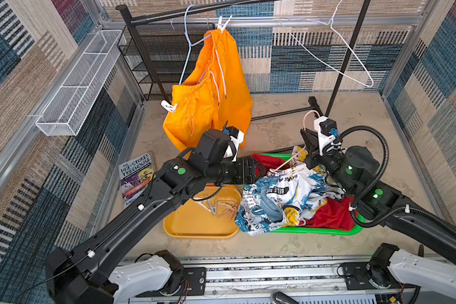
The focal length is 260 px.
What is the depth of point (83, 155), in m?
0.86
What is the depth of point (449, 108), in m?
0.86
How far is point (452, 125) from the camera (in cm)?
85.5
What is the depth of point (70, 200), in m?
0.80
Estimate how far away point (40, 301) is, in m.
0.68
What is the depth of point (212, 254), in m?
0.80
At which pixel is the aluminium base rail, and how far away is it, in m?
(323, 286), 0.742 m
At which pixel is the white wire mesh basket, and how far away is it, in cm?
(67, 111), 72.1 cm
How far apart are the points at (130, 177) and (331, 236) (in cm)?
73.2
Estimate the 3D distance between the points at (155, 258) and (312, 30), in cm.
93.2
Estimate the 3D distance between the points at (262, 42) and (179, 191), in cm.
75.6
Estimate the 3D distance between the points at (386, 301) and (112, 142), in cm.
108.5
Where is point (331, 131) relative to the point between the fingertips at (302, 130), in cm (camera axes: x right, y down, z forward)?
3.9, -0.3, -13.8
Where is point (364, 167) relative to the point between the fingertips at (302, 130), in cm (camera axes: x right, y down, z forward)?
8.8, 6.7, -19.8
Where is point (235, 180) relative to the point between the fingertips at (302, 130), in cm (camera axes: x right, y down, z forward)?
-18.1, 12.0, -8.5
